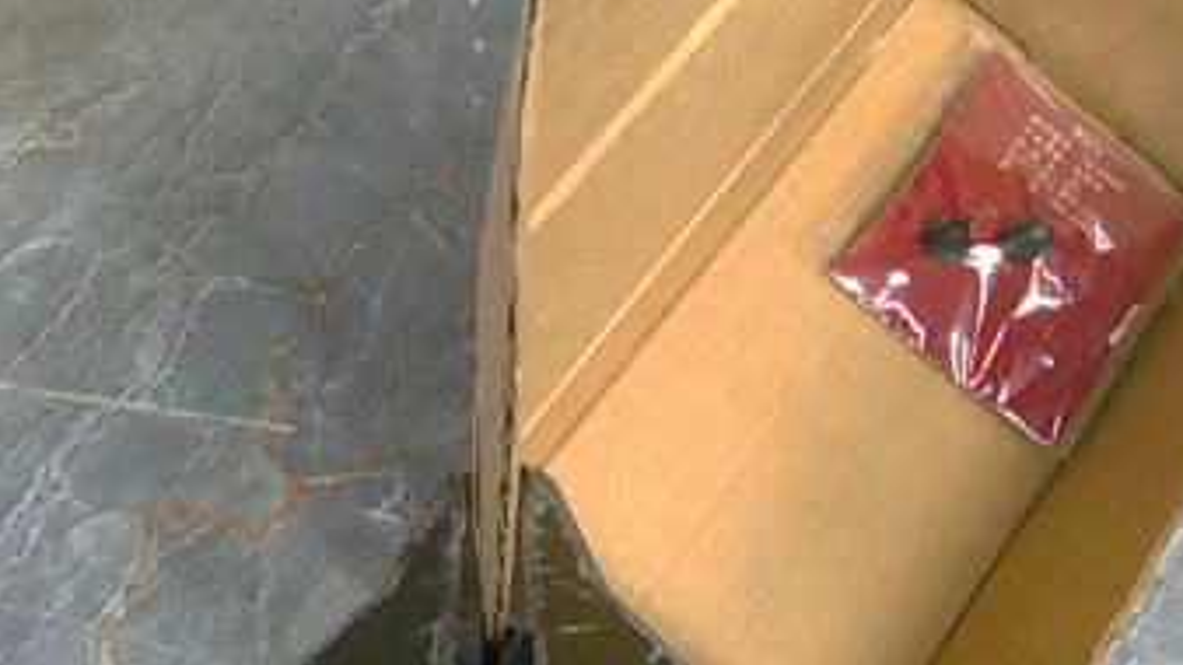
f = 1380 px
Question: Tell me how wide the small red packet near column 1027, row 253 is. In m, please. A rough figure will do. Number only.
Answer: 0.06

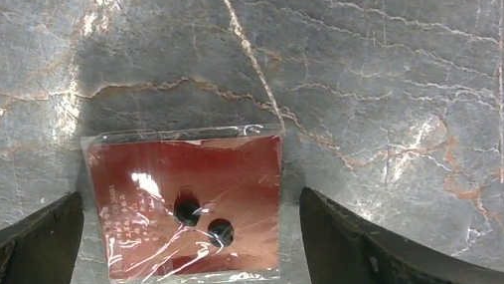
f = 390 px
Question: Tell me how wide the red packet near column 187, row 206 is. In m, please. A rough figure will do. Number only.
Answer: 0.07

